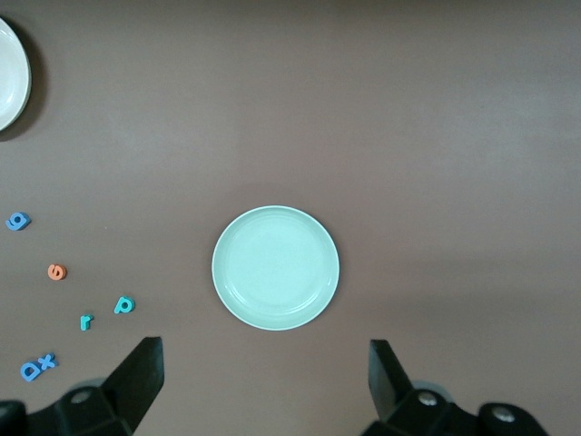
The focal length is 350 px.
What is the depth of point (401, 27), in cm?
52.9
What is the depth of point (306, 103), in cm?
54.5
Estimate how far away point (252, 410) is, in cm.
59.9
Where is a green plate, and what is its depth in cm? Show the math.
Pixel: (275, 262)
Opposite edges: (212, 267), (339, 267)
Size in the image = 339 - 212 = 127 px
Actual size ≈ 19.8 cm
Depth = focal length × actual size / size in the image = 350 × 19.8 / 127 = 54.6 cm
